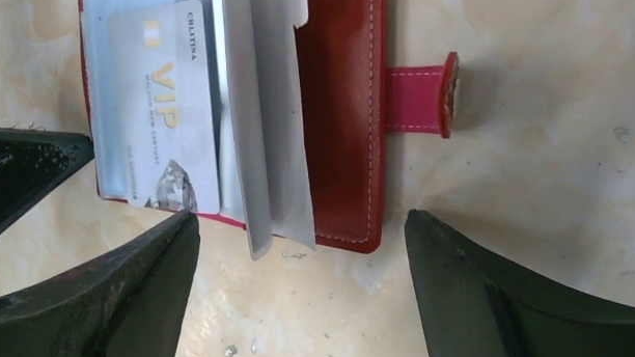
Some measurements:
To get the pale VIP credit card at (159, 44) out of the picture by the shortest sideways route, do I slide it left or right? left
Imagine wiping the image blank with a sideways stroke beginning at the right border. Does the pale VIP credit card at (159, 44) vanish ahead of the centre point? no
